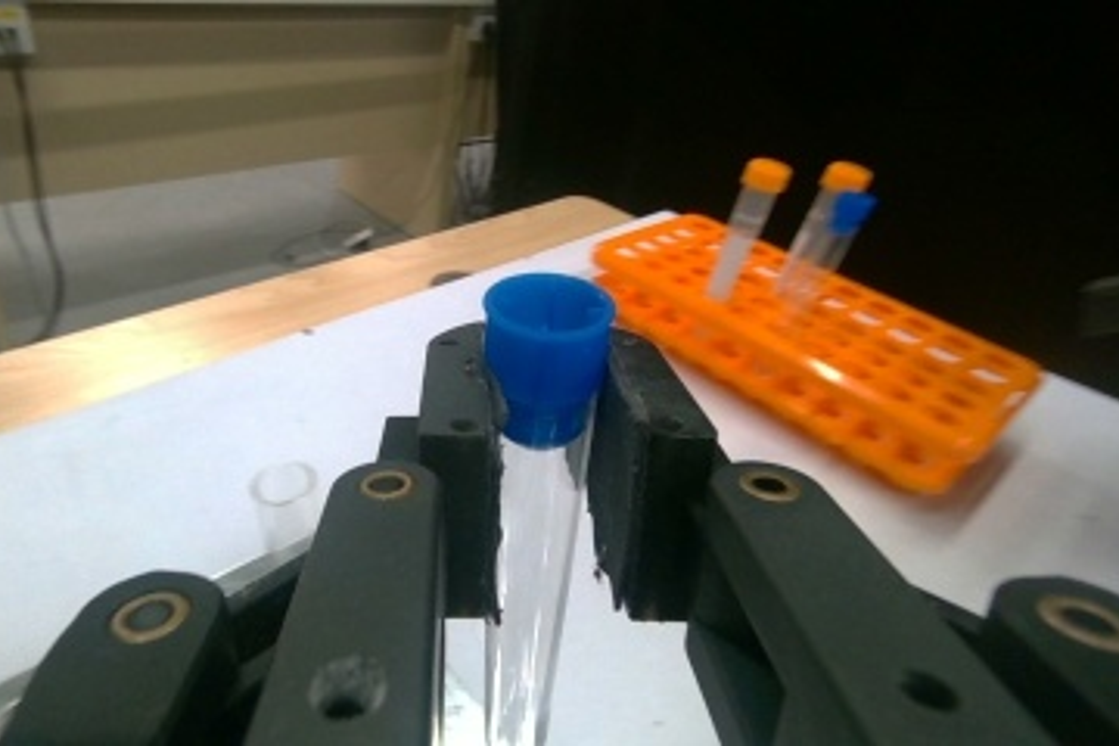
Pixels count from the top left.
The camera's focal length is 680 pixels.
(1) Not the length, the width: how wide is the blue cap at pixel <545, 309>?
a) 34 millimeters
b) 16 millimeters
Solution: b)
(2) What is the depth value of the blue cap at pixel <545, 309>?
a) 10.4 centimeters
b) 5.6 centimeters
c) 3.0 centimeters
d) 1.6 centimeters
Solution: a)
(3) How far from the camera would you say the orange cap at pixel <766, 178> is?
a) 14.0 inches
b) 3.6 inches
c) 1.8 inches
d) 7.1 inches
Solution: a)
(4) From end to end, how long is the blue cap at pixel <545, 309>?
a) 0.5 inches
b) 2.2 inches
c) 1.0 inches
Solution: c)
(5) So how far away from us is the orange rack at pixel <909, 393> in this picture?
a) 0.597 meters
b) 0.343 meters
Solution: b)
